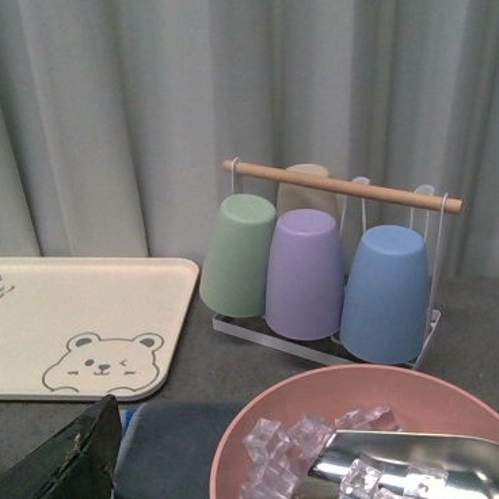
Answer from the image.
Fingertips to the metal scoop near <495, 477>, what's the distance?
256mm.

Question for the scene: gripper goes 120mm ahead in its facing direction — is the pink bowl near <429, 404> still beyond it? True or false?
True.

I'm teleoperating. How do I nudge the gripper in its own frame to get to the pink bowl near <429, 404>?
96mm to the right / 203mm down / 225mm forward.

